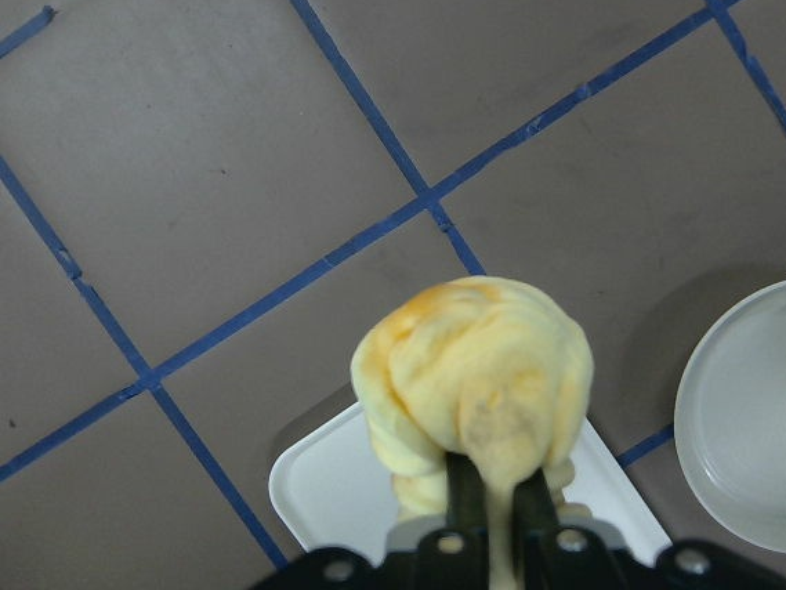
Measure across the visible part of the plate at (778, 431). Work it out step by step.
Actual size ~ 19.4 cm
Edges: (779, 283), (779, 550)
Apparent size = 550 - 283 = 267 px
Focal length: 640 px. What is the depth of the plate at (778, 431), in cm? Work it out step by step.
Distance from the camera = focal length * actual size / apparent size = 640 * 19.4 / 267 = 46.5 cm
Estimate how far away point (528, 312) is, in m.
0.171
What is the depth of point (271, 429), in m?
0.466
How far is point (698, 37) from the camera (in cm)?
44.4
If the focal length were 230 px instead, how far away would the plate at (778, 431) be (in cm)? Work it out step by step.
Distance from the camera = focal length * actual size / apparent size = 230 * 19.4 / 267 = 16.7 cm
